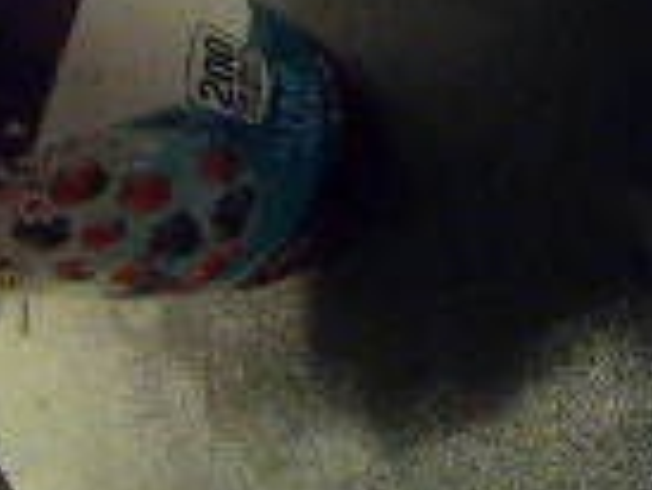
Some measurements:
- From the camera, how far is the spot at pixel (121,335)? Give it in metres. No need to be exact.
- 0.15 m
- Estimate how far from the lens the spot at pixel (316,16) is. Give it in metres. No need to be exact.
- 0.10 m
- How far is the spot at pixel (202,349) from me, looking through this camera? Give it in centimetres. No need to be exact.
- 12 cm
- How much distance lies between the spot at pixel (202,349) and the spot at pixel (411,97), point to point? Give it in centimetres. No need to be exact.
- 10 cm
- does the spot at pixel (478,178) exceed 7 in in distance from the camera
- no
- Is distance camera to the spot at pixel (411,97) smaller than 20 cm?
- yes
